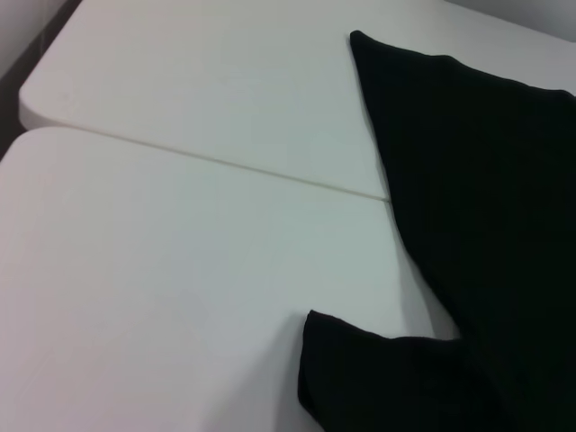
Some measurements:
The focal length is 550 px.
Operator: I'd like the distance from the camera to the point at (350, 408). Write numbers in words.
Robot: Twenty-five centimetres
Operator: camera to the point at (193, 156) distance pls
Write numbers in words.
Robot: Thirty-six centimetres
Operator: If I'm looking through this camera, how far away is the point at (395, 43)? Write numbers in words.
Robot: Sixty-three centimetres
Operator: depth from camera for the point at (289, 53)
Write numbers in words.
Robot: Fifty-two centimetres
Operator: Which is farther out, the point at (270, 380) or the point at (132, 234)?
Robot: The point at (132, 234)
